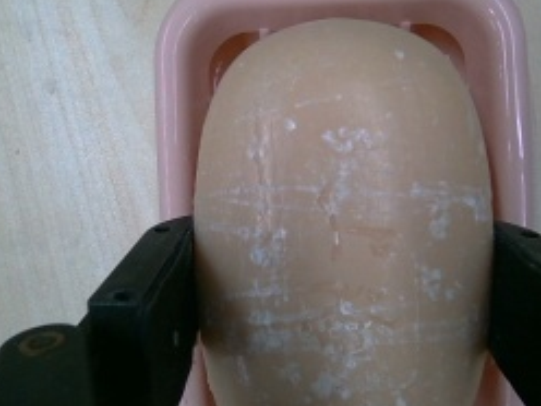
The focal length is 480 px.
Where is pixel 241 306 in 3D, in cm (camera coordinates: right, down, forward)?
(-0.5, 1.7, 7.7)

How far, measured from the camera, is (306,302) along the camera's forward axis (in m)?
0.072

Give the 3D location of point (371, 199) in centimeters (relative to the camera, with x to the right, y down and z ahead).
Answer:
(1.5, 0.0, 7.2)

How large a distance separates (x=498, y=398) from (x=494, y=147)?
0.058 m

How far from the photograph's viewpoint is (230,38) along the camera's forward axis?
0.365 ft

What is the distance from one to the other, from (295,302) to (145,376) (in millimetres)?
24

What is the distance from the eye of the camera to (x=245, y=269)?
0.249ft

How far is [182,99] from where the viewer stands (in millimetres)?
109

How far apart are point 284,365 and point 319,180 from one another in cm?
2.9

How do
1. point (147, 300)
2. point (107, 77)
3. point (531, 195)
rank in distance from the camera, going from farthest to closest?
point (107, 77) > point (531, 195) > point (147, 300)

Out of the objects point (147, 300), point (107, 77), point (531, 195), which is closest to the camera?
point (147, 300)

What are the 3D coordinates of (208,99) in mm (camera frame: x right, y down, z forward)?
(-14, -24, 112)

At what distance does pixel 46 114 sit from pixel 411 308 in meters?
0.121

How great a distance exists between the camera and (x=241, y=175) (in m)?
0.076

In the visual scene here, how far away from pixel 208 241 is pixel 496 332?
0.175ft

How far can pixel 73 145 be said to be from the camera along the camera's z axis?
5.65 inches

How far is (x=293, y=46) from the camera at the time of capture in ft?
0.262

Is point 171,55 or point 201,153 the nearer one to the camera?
point 201,153

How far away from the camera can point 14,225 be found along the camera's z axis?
145 millimetres

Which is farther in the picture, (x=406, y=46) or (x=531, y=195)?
(x=531, y=195)

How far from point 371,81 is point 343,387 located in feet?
0.156

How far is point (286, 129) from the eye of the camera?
0.074m

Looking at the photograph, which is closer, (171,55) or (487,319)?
(487,319)
